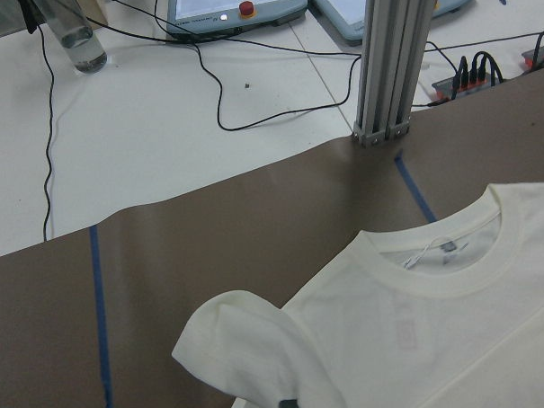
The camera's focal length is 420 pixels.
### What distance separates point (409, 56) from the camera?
44.7 centimeters

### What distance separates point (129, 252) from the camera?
51.9 centimeters

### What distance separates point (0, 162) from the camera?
77.4 centimeters

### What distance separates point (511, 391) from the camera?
38.9 centimeters

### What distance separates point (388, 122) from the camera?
52.9 centimeters

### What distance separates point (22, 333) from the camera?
48.2 centimeters

